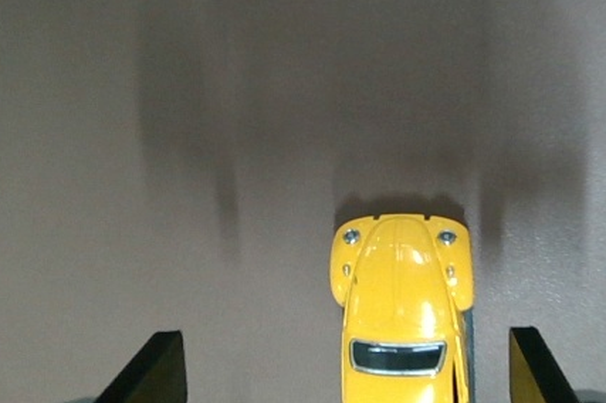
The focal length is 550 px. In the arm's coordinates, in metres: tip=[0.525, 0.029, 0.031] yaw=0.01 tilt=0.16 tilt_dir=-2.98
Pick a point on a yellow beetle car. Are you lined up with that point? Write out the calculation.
Yellow beetle car: at (402, 267)
Where the gripper would land: (349, 335)
Gap right in the image ≈ 0.016 m
Gap up in the image ≈ 0.021 m
Image right, in the arm's axes = (cos(yaw), sin(yaw)) = (cos(0.01), sin(0.01)) = (1.000, 0.010)
Image up, in the arm's axes = (-sin(yaw), cos(yaw)) = (-0.010, 1.000)
Move = gap right × image right + gap up × image up = 0.016 × (1.000, 0.010) + 0.021 × (-0.010, 1.000) = (0.016, 0.021) m
Target = tip + move = (0.525, 0.029) + (0.016, 0.021) = (0.541, 0.050) m
Distance to move = √(0.016² + 0.021²) = 0.026 m
Lined up (within 0.02 m)? 0.026 ≥ 0.02, so no
